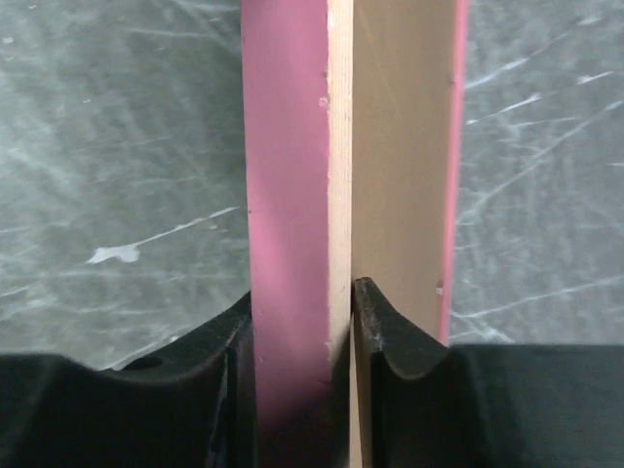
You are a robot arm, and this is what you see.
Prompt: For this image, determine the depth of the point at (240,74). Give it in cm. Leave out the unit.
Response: 32

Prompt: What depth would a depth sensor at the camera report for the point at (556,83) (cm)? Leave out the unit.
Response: 43

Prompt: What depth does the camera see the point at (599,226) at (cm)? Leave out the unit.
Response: 49

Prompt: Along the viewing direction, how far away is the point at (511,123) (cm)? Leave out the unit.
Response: 42

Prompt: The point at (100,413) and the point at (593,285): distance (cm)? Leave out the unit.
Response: 60

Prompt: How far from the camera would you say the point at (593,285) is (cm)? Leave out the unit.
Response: 51

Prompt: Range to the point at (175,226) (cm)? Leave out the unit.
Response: 33

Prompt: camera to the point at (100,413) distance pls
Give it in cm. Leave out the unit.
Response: 4

